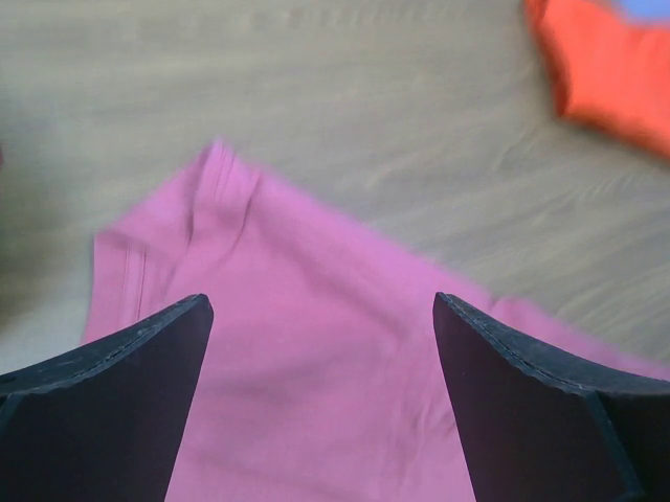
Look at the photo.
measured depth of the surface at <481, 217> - 359 mm
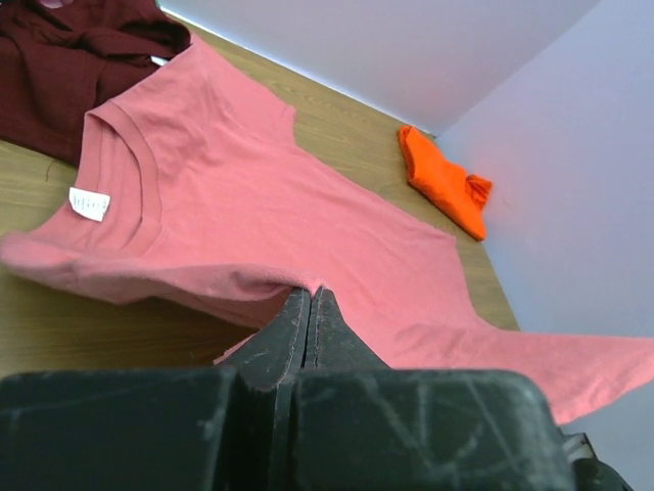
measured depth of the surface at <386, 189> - 744 mm
